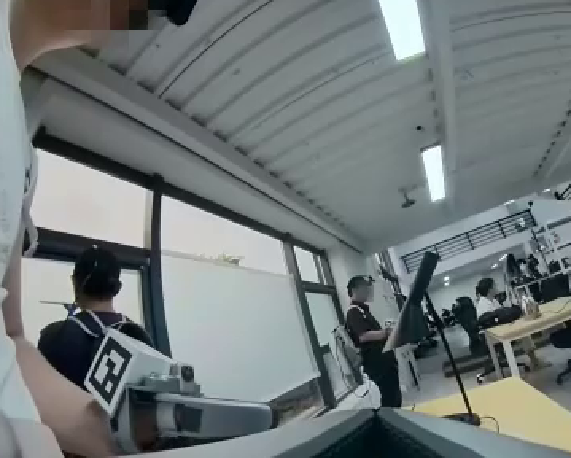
Depth to the spot at (271, 287), please.
8.5 ft.
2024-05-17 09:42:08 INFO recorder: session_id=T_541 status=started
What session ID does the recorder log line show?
The session ID is T_541.
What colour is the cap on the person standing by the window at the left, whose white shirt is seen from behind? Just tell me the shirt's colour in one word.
Black
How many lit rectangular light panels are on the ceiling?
Two light panels
How far away does the table at (532, 415) sit from the point where this was shot?
0.9 ft.
Let me check the distance from the spot at (372, 161) to the spot at (198, 279).
7.1 ft.
If I'm looking through this camera, how far away is the spot at (322, 404)?
7.2 ft.
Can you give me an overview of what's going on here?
This is a tilted view of a bright indoor workspace with a ribbed ceiling and tall dark-framed windows. Several people are around the room, some wearing caps and what look like backpacks or harnesses, and one is seated further back. In the foreground an arm is next to a grey device carrying a black-and-white square marker, and there are light wooden tables on the right.
